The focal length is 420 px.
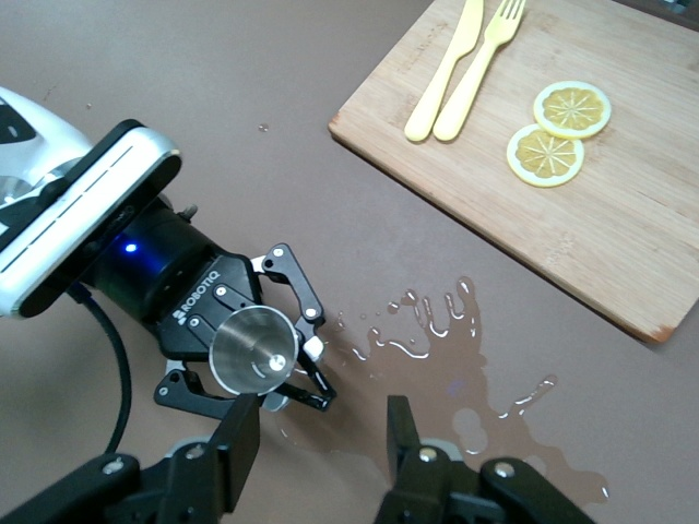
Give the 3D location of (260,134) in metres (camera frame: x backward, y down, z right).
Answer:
(-0.441, -0.135, -0.096)

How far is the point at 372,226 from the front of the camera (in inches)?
15.06

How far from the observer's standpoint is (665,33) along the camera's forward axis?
350 mm

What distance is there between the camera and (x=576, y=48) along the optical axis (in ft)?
1.196

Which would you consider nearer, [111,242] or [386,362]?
[111,242]

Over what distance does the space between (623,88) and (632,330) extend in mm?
199

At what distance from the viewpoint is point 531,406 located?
0.313m

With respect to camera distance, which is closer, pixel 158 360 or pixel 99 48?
pixel 158 360

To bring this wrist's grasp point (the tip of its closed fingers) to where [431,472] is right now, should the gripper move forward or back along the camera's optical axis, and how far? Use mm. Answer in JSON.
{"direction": "back", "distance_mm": 56}

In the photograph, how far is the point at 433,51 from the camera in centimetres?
39.7

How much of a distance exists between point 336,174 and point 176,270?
0.204 m

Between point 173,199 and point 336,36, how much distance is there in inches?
9.72

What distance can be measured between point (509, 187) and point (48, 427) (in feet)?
1.581

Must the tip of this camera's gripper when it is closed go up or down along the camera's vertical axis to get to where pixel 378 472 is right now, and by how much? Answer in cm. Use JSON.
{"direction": "down", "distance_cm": 10.2}

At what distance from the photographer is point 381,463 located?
327mm

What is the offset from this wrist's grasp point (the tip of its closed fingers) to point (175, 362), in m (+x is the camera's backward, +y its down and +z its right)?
(-0.089, 0.000, -0.095)

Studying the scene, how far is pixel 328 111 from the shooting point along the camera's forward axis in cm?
42.8

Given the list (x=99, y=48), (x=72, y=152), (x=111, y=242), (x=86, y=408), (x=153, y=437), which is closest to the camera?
(x=111, y=242)

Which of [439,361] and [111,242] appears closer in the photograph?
[111,242]

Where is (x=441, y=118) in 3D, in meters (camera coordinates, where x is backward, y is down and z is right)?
(-0.368, -0.127, 0.078)

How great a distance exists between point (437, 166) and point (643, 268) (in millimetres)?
174

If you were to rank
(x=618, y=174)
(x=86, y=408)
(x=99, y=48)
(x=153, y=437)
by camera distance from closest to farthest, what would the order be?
(x=618, y=174)
(x=153, y=437)
(x=86, y=408)
(x=99, y=48)

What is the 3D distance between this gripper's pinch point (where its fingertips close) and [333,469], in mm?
200

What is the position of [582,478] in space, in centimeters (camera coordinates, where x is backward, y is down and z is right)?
(-29.3, 15.1, 16.2)

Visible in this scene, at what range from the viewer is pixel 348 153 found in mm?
409

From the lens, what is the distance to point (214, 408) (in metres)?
0.236

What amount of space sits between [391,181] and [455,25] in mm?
164
